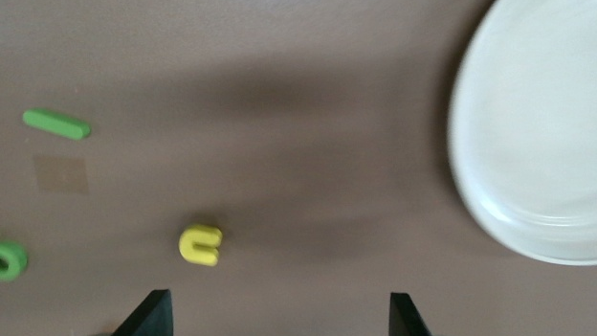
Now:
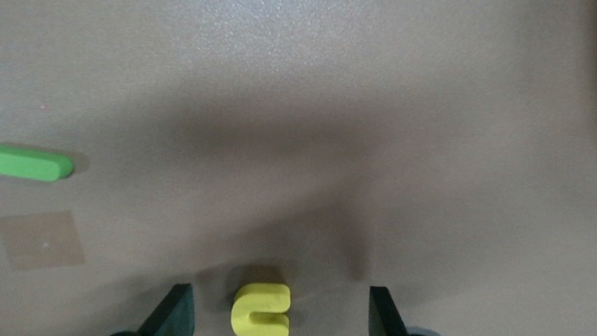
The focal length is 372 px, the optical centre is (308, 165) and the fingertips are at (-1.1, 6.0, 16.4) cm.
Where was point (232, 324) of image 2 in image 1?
[180, 249]
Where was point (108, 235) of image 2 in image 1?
[108, 178]
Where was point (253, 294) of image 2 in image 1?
[196, 231]
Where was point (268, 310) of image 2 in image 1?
[205, 243]
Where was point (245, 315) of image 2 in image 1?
[189, 244]
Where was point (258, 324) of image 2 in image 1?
[198, 251]
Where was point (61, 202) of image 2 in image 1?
[79, 152]
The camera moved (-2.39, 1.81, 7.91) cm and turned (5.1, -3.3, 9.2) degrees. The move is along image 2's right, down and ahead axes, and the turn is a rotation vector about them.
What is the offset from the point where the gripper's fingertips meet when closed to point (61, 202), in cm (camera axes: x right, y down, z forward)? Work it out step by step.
In image 1: (79, 152)
Lens distortion: small
With the camera's turn undone = (79, 152) rotated by (-5.1, 3.3, -9.2) degrees = (110, 219)
Parallax in x = 110 − 61 = 49 px
Pixels from centre = 110 − 308 = -198 px
Depth = (focal length × move right − pixels from centre × move ahead) / parallax = (372 × (-2.39) − (-198) × 7.91) / 49 = (-889.08 − (-1566.18)) / 49 = 677.1 / 49 = 13.8 cm
Right of the camera ≈ -9.3 cm
Down from the camera ≈ 1.4 cm
Offset = (right, down, depth) − fingertips = (-9.3, 1.4, 13.8) − (-1.1, 6.0, 16.4) = (-8.2, -4.6, -2.6) cm
Between the fingers? no
